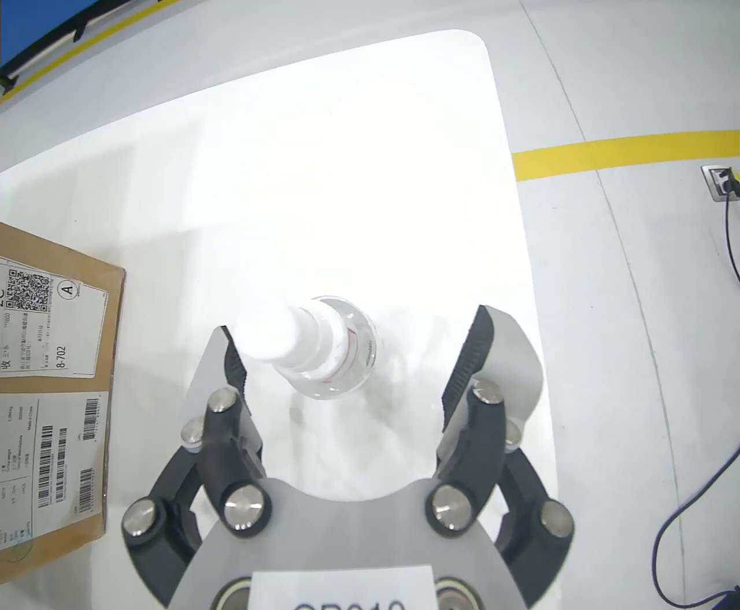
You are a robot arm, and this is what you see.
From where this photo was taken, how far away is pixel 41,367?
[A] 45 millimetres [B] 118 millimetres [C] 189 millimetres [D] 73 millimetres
C
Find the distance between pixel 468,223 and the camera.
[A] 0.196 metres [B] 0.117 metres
A
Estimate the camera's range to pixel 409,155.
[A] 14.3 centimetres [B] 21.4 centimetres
B
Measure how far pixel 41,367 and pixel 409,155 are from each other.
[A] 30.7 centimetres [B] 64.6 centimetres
A
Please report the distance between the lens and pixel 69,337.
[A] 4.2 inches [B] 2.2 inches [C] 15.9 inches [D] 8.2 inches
D
